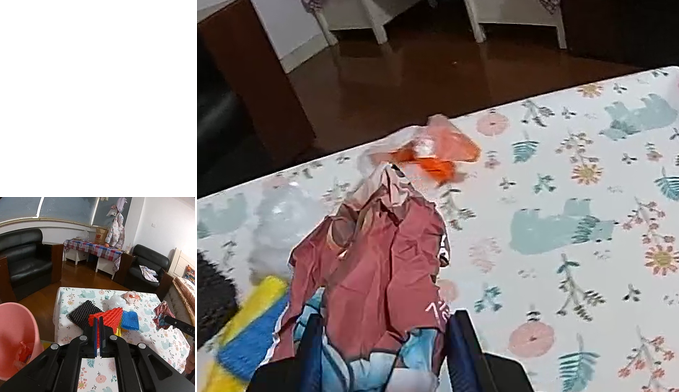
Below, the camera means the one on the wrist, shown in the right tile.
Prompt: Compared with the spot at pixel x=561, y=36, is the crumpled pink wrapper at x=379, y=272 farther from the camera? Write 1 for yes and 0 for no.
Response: 0

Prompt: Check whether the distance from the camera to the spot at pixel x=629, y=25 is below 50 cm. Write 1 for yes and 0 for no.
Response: 0

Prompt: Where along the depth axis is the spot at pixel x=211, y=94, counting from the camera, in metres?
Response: 1.110 m.

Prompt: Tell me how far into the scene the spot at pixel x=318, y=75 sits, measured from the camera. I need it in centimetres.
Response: 186.3 cm.

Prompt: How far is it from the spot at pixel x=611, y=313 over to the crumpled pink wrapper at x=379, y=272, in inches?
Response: 5.7 in.

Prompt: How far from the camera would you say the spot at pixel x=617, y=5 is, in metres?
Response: 1.140 m.

